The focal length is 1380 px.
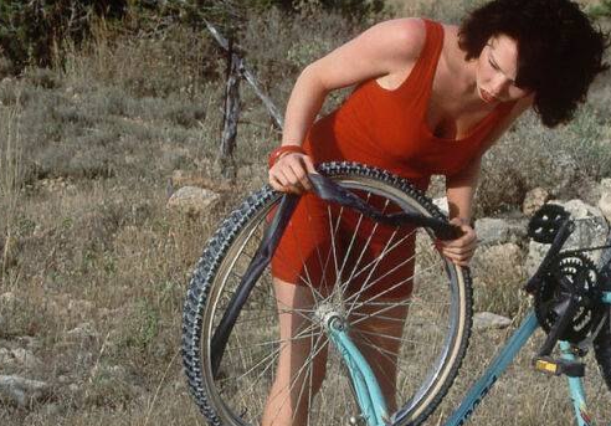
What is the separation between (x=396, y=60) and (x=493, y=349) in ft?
9.95

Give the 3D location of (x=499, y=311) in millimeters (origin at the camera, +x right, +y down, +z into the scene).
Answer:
(1036, 522, 7297)

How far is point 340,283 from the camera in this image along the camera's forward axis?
3544mm

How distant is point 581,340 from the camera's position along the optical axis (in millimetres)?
3697

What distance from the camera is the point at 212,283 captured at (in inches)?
124

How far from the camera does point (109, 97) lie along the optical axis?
39.6 ft

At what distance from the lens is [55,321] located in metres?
6.85

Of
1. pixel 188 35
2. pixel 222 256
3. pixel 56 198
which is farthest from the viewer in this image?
pixel 188 35

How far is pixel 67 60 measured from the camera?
13.2 metres

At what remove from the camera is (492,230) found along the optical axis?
8.30 meters

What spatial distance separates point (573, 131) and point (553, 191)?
1.07m

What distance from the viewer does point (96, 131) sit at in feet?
36.0

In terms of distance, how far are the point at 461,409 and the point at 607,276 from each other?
548 mm

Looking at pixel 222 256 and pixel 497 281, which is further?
pixel 497 281

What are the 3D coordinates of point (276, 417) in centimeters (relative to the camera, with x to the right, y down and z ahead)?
(-8, 53, 355)

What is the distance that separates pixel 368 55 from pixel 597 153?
21.9ft

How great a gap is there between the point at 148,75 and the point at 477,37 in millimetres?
9630

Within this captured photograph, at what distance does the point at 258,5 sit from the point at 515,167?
15.5 ft

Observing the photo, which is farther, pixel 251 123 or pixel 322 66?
pixel 251 123

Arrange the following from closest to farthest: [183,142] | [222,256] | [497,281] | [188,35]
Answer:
[222,256] < [497,281] < [183,142] < [188,35]

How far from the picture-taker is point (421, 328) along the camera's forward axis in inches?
217

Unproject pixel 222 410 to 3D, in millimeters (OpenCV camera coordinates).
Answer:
(-195, 466, 3245)

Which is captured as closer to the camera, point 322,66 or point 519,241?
point 322,66
